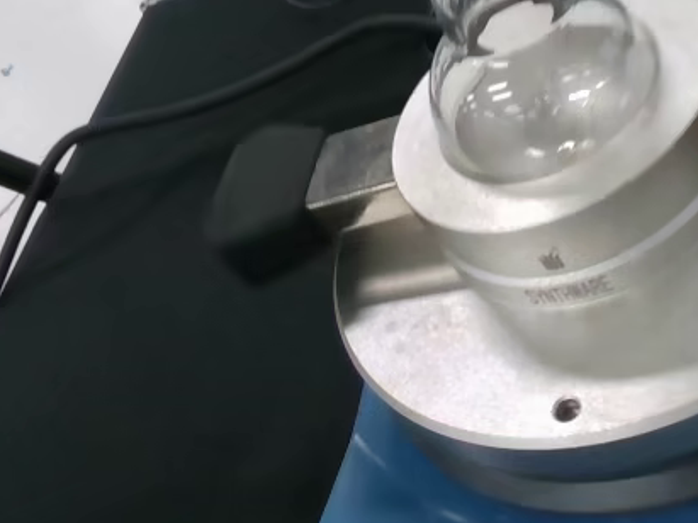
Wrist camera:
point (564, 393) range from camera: 21.3 centimeters.
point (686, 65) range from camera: 20.7 centimeters.
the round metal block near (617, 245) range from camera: 20.6 centimeters.
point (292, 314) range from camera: 41.3 centimeters.
